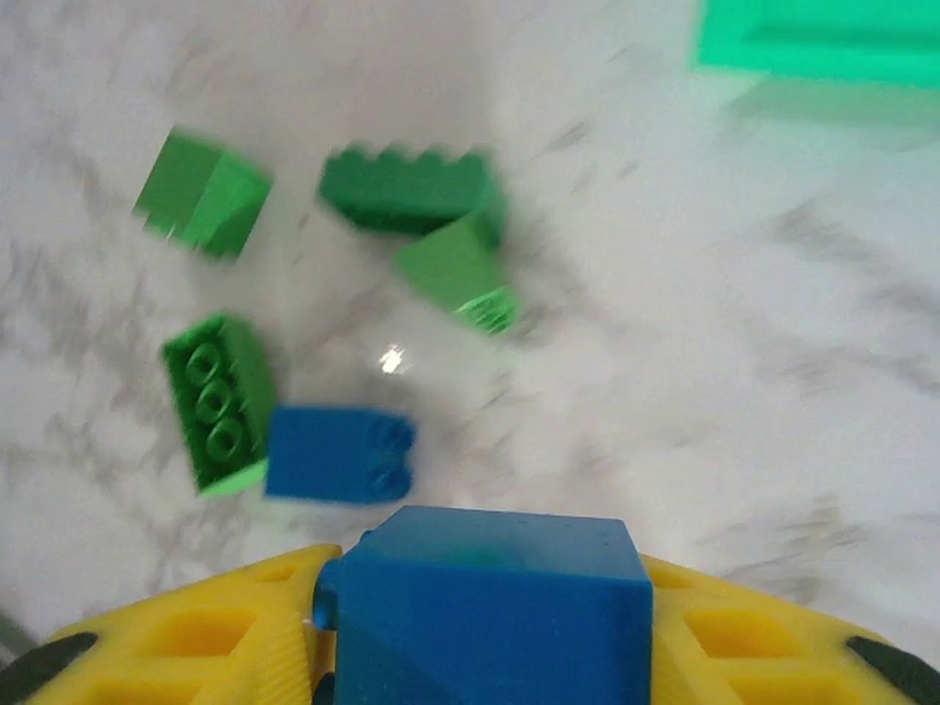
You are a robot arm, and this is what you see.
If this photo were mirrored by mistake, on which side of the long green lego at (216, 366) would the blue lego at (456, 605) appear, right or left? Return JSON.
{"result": "left"}

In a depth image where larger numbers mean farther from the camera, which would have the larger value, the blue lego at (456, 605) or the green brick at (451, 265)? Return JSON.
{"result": "the green brick"}

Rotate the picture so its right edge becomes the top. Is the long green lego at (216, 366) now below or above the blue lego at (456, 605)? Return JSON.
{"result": "below"}

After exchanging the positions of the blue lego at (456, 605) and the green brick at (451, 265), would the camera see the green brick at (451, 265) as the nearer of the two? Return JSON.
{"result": "yes"}

